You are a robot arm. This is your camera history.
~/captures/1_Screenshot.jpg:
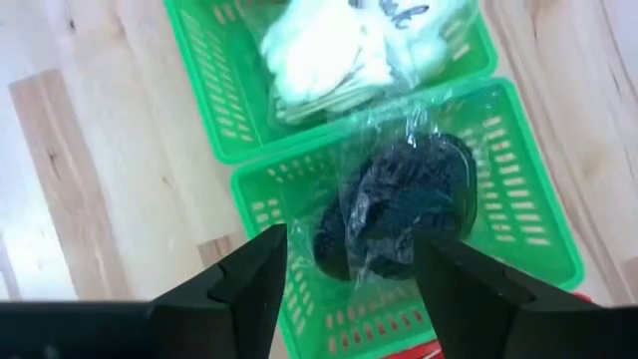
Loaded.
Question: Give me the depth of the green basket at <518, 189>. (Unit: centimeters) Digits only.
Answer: 17.6

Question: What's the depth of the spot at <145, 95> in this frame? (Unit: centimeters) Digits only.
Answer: 22.5

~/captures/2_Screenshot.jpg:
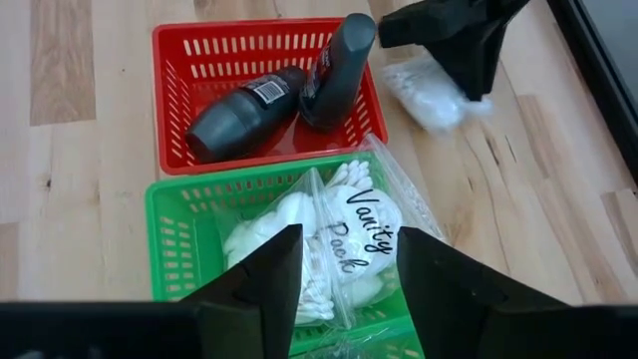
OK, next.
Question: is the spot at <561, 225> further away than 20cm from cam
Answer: Yep

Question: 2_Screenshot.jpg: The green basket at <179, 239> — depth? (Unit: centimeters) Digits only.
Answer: 21.9

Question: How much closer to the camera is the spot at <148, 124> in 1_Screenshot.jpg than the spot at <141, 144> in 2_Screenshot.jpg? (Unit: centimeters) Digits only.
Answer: 3.6

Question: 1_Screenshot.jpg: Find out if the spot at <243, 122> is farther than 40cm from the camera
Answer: Nope

